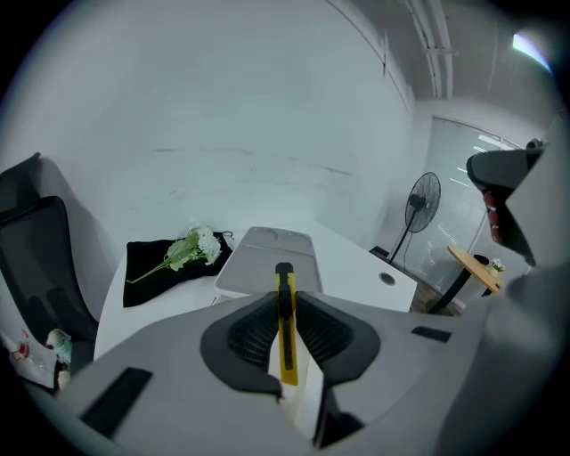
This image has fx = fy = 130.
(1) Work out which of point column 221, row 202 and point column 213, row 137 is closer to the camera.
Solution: point column 213, row 137
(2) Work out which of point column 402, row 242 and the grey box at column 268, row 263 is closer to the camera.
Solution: grey box at column 268, row 263
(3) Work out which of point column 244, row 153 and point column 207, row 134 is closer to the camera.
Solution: point column 207, row 134
